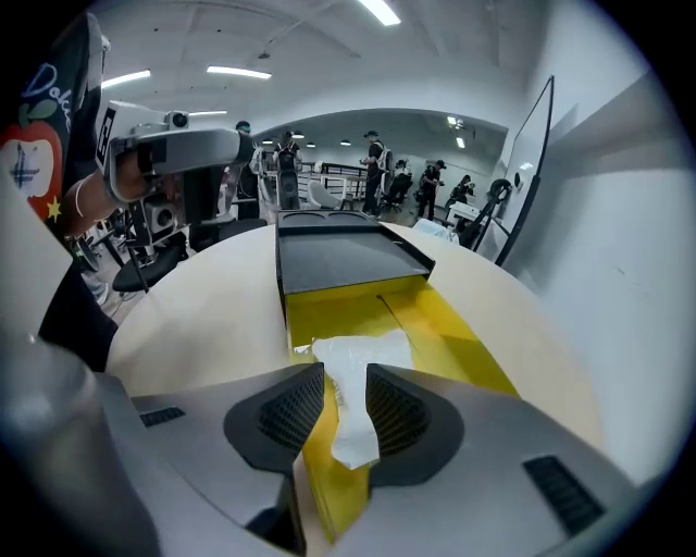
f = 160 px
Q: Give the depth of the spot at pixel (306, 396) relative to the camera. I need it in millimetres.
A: 80 mm.
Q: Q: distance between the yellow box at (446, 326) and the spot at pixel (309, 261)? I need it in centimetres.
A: ~19.5 cm
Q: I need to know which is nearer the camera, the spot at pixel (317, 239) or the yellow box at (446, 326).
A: The yellow box at (446, 326) is closer to the camera.
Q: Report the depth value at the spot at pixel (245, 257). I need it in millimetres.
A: It's 320 mm away.
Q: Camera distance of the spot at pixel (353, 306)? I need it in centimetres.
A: 21.7 cm or so.
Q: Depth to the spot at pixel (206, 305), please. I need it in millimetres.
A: Roughly 203 mm from the viewpoint.
